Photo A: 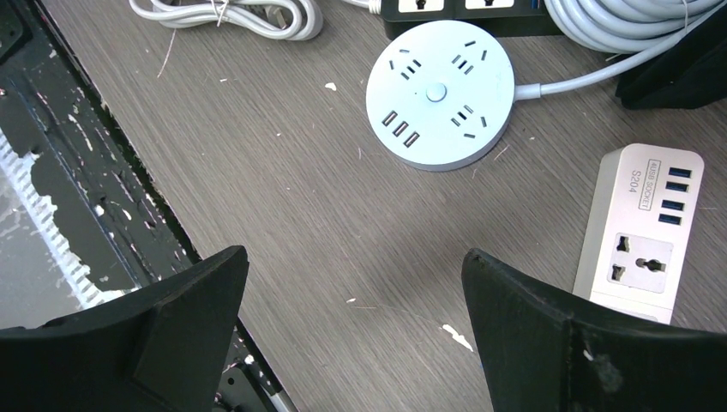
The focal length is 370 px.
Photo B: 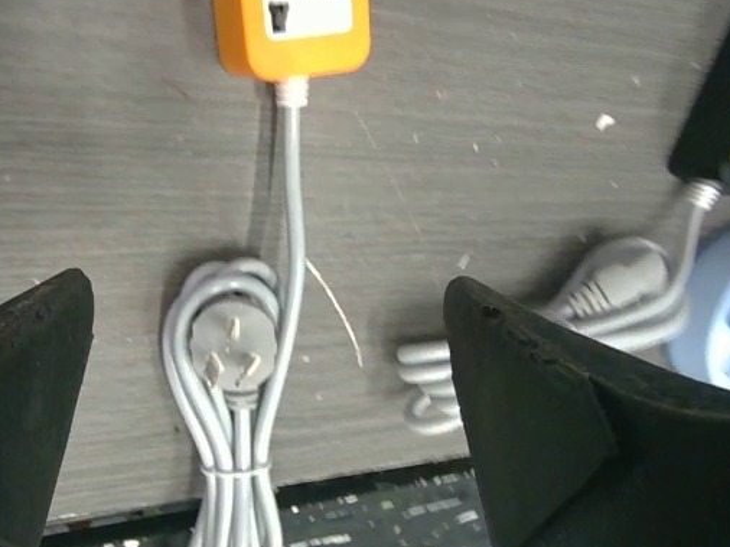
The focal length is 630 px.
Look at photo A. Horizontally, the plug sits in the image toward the right.
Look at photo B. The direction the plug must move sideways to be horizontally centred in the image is right.
